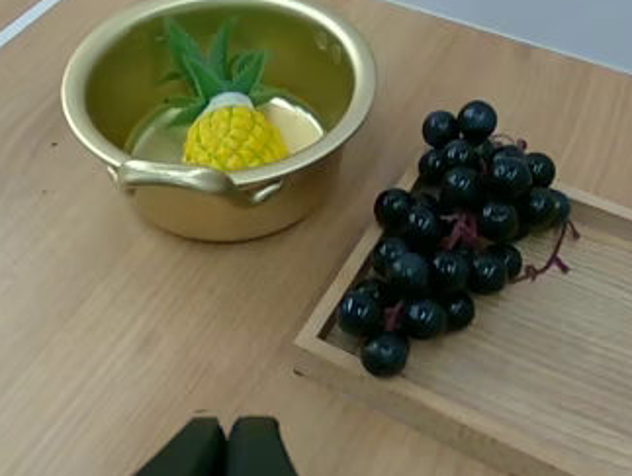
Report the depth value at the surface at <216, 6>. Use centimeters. 45 centimeters.
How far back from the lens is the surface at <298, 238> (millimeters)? 422 millimeters.
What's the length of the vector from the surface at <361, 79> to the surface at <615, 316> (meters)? 0.18 meters.
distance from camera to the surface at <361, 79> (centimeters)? 40 centimeters.
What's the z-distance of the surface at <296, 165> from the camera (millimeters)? 360 millimeters.
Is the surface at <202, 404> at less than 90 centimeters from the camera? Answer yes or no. Yes.
